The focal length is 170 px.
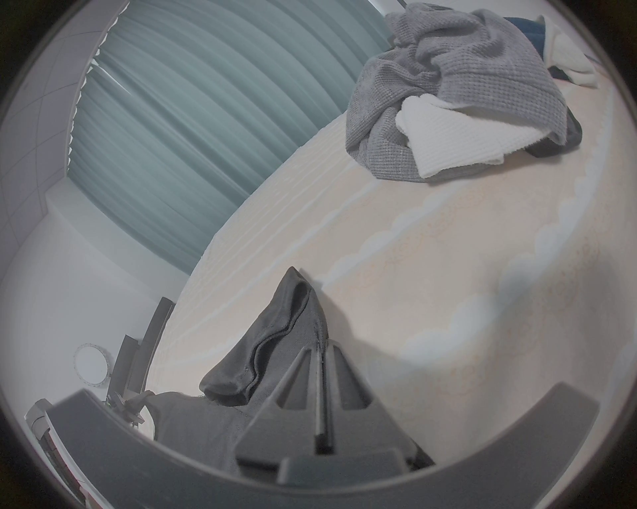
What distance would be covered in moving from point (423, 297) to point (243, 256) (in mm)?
334

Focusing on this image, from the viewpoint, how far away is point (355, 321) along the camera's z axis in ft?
0.330

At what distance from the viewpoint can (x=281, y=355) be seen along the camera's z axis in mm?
113

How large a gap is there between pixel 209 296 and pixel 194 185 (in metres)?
1.393

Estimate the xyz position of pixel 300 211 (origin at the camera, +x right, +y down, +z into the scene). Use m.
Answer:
(-0.027, -0.068, 0.263)

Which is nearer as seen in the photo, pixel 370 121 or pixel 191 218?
pixel 370 121

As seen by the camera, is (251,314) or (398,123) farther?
(251,314)

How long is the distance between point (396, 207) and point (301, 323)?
117 millimetres

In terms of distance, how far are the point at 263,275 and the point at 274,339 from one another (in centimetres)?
11.0

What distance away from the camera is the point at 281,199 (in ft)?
1.299

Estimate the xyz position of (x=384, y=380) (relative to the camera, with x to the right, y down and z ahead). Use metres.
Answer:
(0.032, 0.062, 0.070)

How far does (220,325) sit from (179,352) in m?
0.262

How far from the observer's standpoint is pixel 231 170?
3.913 feet

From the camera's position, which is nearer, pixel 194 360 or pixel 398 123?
pixel 398 123

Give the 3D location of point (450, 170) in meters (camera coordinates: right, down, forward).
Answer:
(0.099, -0.063, 0.101)

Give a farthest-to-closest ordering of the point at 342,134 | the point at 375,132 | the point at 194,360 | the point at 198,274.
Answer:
the point at 198,274 → the point at 342,134 → the point at 194,360 → the point at 375,132

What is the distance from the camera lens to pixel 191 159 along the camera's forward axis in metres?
1.080

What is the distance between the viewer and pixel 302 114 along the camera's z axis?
95.6cm

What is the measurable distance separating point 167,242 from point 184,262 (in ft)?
1.217

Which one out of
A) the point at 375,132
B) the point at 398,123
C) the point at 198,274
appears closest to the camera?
the point at 398,123

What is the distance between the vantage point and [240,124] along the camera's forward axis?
0.963 m

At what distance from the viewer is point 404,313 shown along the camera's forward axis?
8.3 centimetres

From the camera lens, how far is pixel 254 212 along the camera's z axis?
547 mm
